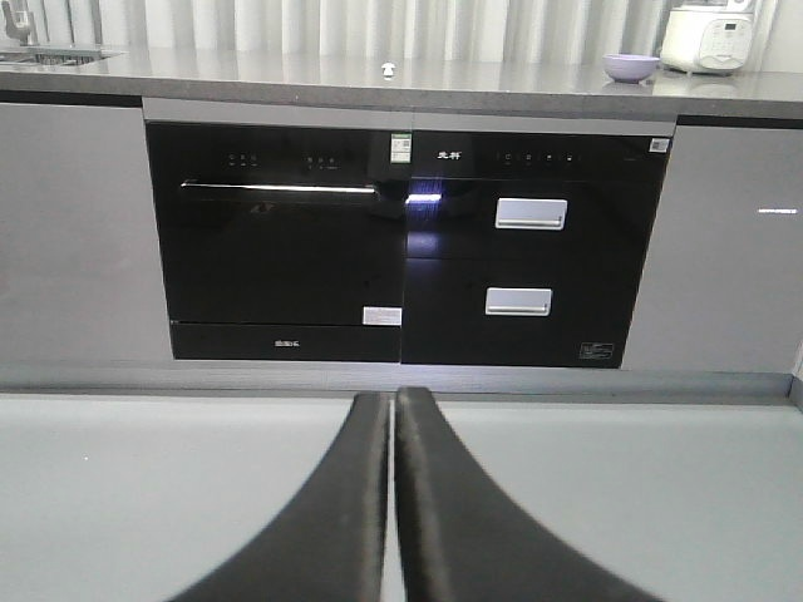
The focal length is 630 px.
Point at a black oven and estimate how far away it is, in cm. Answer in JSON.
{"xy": [277, 238], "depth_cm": 148.9}
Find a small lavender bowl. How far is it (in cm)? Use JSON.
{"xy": [629, 65], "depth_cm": 150.7}
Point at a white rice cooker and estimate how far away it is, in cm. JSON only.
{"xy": [708, 40], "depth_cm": 171.4}
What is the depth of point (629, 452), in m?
1.531
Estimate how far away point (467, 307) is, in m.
1.594
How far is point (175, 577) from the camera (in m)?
1.161
